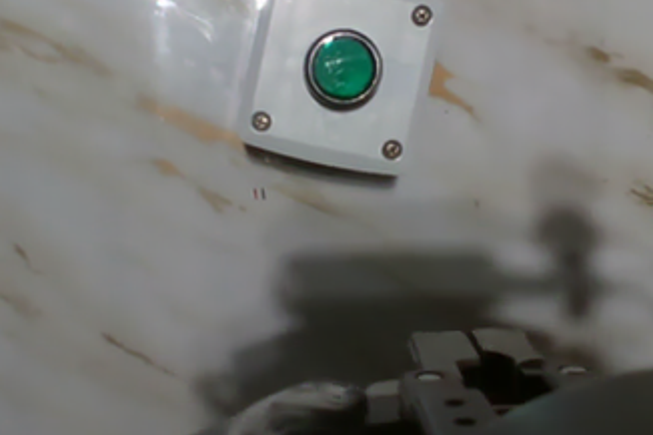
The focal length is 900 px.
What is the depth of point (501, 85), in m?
0.425
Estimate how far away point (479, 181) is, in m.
0.428
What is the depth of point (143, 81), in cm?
41.8
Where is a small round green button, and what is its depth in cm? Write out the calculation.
Pixel: (343, 69)
Edge pixels: (343, 31), (343, 111)
Span in pixels = 111 - 31 = 80 px
Actual span ≈ 3.0 cm
Depth = focal length * actual span / span in pixels = 900 * 3.0 / 80 = 33.8 cm
